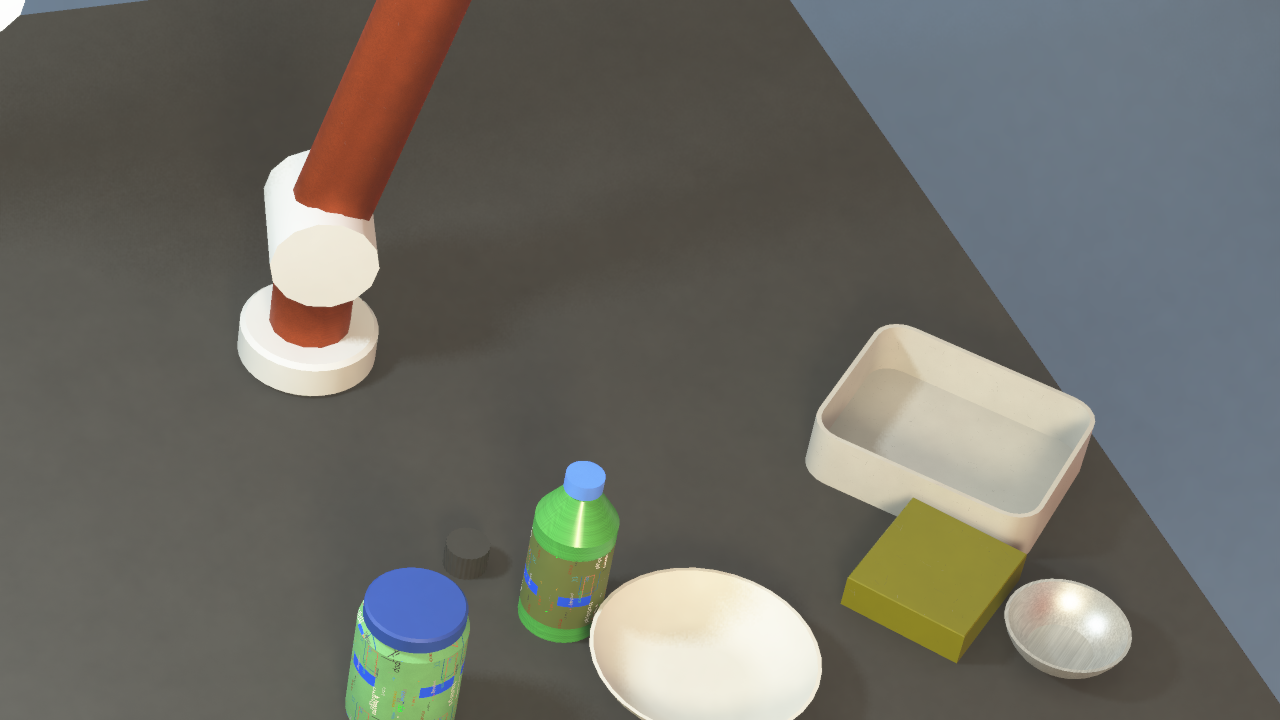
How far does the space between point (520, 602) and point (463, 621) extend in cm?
17.2

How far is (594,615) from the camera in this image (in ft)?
8.951

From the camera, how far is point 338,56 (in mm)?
3240

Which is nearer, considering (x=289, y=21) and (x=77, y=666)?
(x=77, y=666)

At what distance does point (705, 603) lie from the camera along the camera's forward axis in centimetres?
276.3

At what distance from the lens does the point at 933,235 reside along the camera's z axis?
3.177 metres

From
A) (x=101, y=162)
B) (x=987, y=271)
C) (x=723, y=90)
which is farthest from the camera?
(x=987, y=271)

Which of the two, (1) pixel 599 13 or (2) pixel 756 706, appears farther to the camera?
(1) pixel 599 13

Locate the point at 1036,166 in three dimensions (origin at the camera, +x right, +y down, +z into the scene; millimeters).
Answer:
(481, -235, 4323)

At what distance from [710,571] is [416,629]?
0.299 m

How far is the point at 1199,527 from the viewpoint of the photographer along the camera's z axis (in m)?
3.880

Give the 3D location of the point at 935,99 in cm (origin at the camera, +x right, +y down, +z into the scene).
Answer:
(36.4, -32.1, 439.4)

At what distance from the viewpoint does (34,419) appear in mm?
2827

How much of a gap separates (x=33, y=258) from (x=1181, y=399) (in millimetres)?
1550

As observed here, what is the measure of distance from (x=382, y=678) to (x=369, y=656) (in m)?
0.019

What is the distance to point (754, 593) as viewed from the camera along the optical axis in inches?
108.63

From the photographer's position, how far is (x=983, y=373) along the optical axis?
9.801 ft
